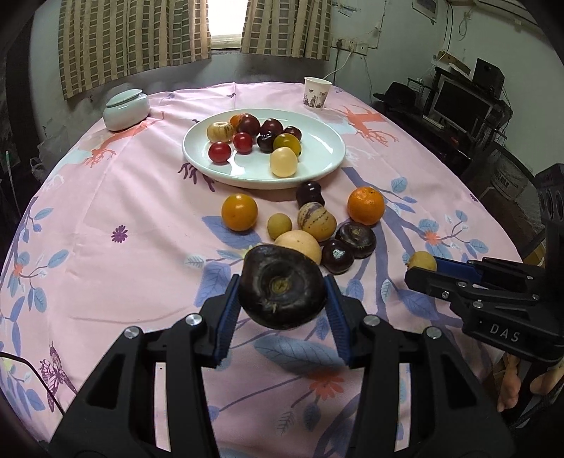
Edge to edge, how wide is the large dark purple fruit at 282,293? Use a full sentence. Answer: The physical width of the large dark purple fruit at 282,293 comes out to 0.04 meters.
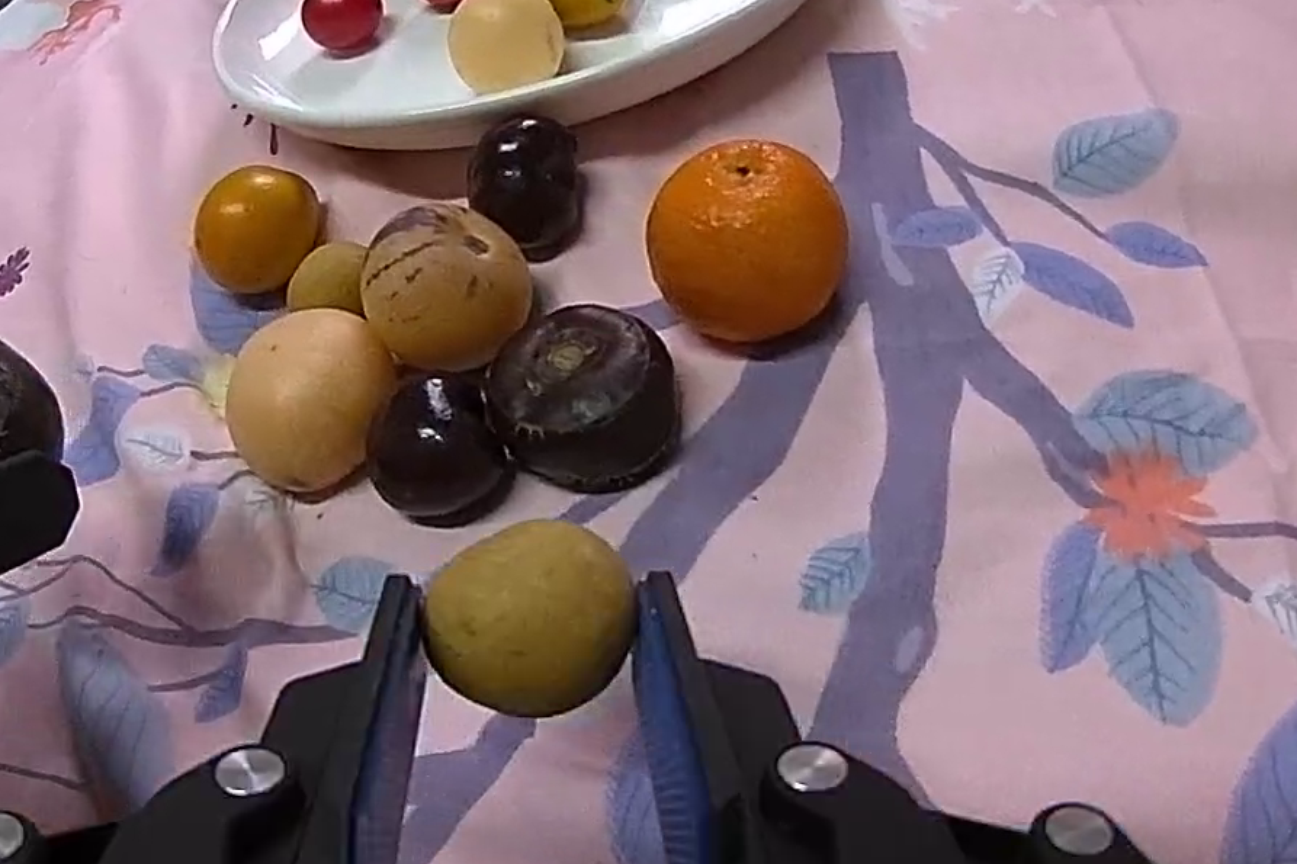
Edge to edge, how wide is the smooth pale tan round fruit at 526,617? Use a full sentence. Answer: The physical width of the smooth pale tan round fruit at 526,617 comes out to 0.03 meters.
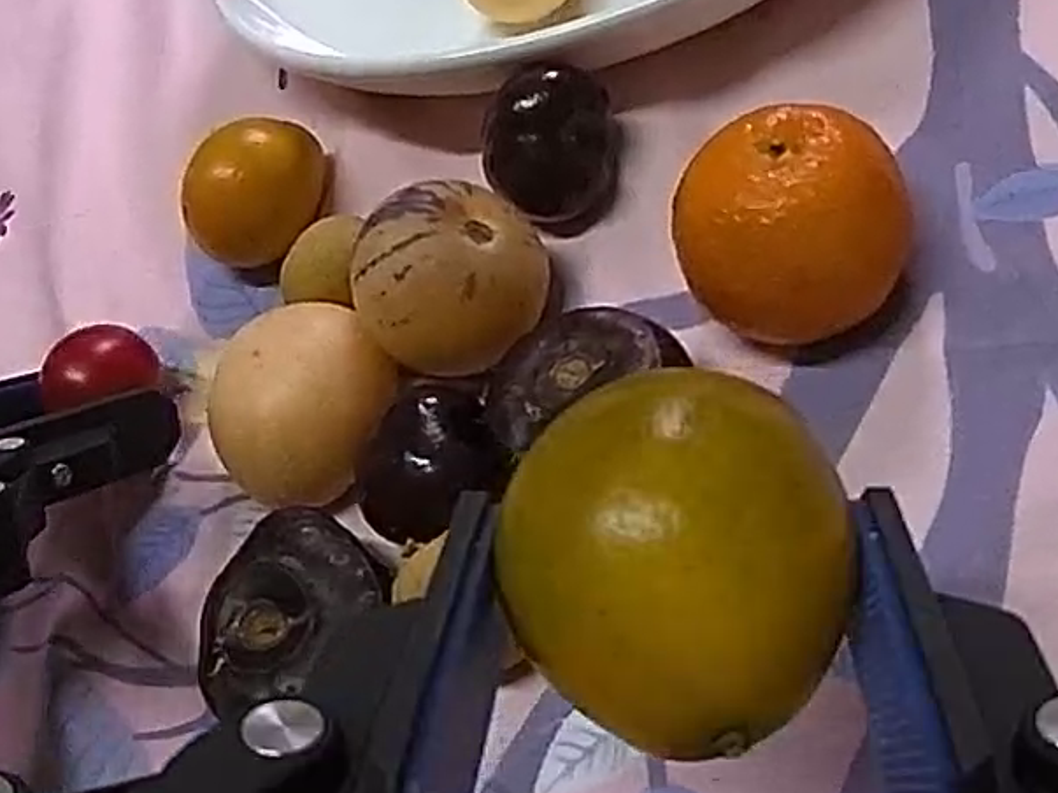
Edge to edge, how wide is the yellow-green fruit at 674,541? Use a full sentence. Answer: The physical width of the yellow-green fruit at 674,541 comes out to 0.04 meters.
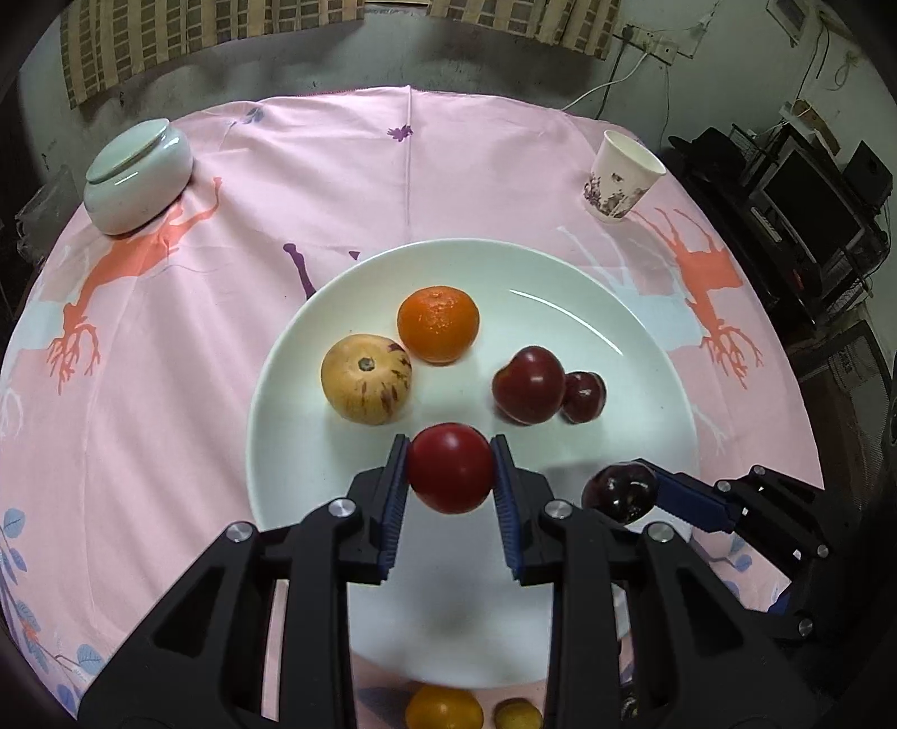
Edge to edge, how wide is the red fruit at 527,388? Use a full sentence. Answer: The physical width of the red fruit at 527,388 comes out to 0.04 meters.
